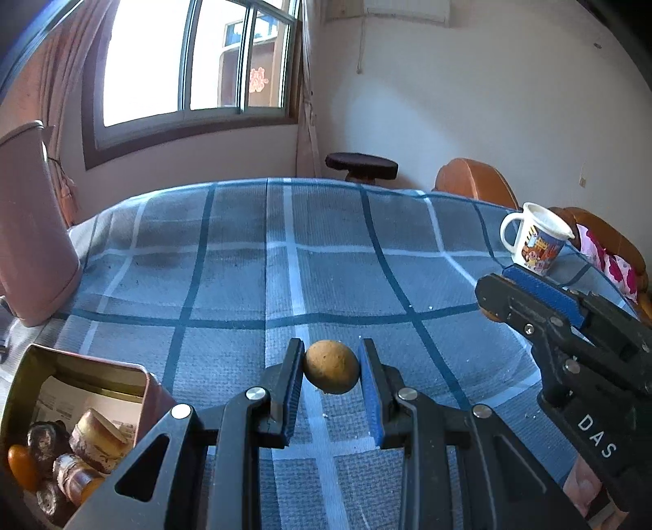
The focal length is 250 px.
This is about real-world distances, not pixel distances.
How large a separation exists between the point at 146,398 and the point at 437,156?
8.215 feet

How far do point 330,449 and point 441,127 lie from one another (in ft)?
8.104

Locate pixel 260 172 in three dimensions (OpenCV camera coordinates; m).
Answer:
(-0.515, -0.826, 1.739)

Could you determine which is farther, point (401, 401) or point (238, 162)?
point (238, 162)

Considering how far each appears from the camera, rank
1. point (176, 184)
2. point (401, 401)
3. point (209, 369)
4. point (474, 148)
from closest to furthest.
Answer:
1. point (401, 401)
2. point (209, 369)
3. point (176, 184)
4. point (474, 148)

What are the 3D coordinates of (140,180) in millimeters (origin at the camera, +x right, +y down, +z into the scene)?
(-839, -448, 821)

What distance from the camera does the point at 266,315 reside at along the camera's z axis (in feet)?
0.666

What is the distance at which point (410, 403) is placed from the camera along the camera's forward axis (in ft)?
0.236

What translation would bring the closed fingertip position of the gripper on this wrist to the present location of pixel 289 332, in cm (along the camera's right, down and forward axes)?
(-2.9, 0.4, 5.6)

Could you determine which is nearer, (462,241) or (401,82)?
(462,241)

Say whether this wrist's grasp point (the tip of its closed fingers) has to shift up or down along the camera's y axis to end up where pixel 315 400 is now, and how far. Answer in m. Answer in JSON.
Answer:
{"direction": "down", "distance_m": 0.041}

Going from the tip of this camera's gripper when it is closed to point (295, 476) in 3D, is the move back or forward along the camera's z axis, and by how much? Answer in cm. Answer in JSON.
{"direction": "back", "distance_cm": 2.5}

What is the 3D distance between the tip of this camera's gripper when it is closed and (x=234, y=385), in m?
0.073

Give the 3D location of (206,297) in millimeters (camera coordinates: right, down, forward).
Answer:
(-112, 15, 211)

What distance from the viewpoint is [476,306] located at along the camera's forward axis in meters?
0.231

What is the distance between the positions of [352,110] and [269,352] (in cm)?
249.7

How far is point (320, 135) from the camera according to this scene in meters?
2.234

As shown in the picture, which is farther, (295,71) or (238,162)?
(295,71)

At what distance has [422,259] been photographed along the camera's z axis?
29.8 cm

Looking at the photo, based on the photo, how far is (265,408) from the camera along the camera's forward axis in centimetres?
7.4

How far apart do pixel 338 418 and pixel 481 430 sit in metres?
0.100

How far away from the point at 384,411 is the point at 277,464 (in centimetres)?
8.5

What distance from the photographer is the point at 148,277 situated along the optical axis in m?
0.219

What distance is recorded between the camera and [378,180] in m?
2.187

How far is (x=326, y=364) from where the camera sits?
101mm

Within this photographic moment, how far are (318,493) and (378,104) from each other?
2548 mm

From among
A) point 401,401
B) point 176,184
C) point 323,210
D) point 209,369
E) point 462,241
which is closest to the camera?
point 401,401
